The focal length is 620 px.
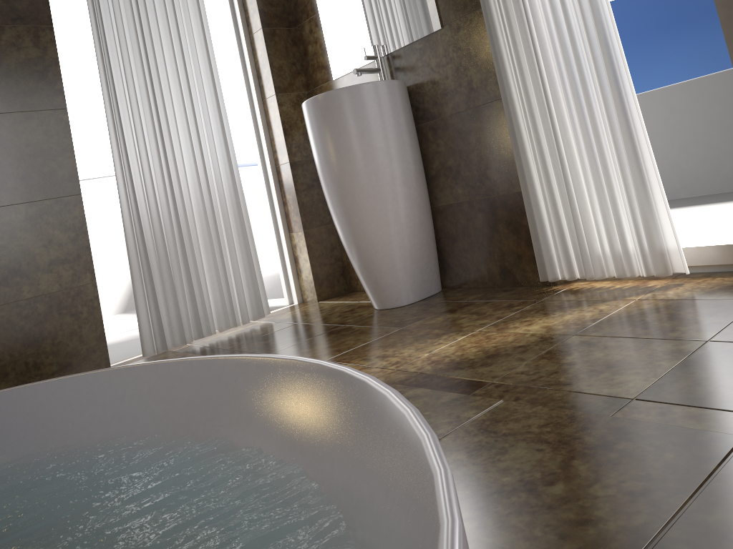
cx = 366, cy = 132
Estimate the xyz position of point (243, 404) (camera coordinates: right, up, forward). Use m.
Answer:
(-0.23, -0.50, 1.13)

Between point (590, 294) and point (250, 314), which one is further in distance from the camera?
point (250, 314)

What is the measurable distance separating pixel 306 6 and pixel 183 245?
1372 mm

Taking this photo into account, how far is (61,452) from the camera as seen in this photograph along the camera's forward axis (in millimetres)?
1270

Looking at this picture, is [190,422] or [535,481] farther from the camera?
[190,422]

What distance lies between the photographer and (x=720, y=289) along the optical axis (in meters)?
1.72

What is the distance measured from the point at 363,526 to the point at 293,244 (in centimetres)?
253

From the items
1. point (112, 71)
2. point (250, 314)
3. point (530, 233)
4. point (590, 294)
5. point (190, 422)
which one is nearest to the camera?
point (190, 422)

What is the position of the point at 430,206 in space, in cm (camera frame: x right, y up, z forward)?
(28, -32, 269)

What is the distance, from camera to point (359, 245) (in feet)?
8.09

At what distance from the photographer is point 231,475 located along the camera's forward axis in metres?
0.97

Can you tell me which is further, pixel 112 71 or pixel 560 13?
pixel 112 71

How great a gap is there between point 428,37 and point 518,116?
57cm

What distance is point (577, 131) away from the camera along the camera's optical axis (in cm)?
209

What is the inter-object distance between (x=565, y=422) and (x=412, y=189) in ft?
5.57

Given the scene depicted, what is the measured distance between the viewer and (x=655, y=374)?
47.9 inches

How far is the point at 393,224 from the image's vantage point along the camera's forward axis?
243 centimetres

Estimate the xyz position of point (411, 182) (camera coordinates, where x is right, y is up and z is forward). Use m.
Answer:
(0.18, -0.20, 2.49)

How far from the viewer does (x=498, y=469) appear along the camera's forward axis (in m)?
0.71

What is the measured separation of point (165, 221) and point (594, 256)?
5.62 ft

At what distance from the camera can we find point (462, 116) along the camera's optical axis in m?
2.50

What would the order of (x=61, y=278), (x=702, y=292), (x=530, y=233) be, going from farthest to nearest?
(x=61, y=278) → (x=530, y=233) → (x=702, y=292)

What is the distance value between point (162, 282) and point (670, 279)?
1.92 m
